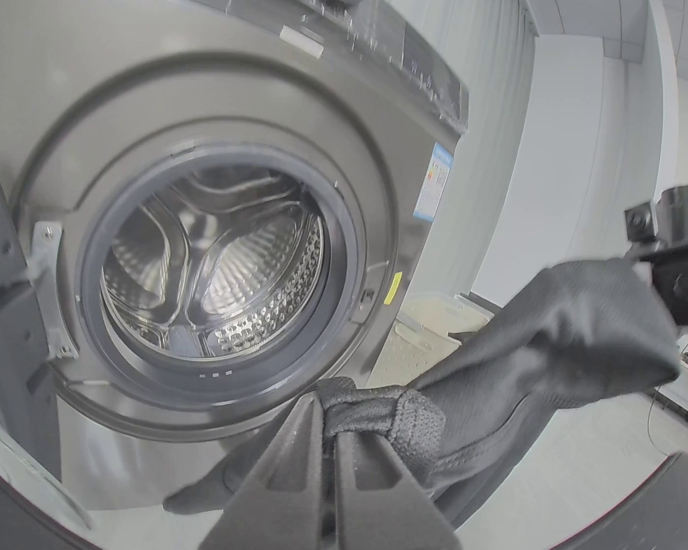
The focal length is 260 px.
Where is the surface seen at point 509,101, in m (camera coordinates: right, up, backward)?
(1.375, 1.368, -1.589)

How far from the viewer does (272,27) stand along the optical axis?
0.15 m

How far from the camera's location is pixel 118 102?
118 millimetres

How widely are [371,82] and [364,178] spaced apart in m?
0.11

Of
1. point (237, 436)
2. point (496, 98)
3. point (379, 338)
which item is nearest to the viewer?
point (237, 436)

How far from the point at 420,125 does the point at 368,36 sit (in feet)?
0.45

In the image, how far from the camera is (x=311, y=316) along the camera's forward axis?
1.314 ft

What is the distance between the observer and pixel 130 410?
0.22 m

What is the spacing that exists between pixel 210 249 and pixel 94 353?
0.33 meters

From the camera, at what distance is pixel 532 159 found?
193.2 centimetres

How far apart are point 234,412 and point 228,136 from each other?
1.139 ft

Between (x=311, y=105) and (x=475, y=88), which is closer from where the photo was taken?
(x=311, y=105)

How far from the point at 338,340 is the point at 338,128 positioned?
0.978ft

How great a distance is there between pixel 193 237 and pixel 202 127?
1.099 ft

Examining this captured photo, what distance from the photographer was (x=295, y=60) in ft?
0.57

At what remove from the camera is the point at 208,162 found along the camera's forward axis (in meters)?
0.18

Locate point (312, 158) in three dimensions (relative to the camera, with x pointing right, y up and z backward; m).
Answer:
(-0.031, 0.119, -0.242)

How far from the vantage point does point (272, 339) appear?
16.06 inches

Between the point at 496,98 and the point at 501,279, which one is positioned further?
the point at 501,279

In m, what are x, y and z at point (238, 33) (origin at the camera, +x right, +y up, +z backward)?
(-0.079, 0.189, -0.137)

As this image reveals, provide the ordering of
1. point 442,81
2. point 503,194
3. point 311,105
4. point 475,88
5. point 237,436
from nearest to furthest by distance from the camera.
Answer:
1. point 311,105
2. point 442,81
3. point 237,436
4. point 475,88
5. point 503,194

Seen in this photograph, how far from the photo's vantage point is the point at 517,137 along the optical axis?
1907 mm

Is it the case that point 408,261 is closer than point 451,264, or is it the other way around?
point 408,261
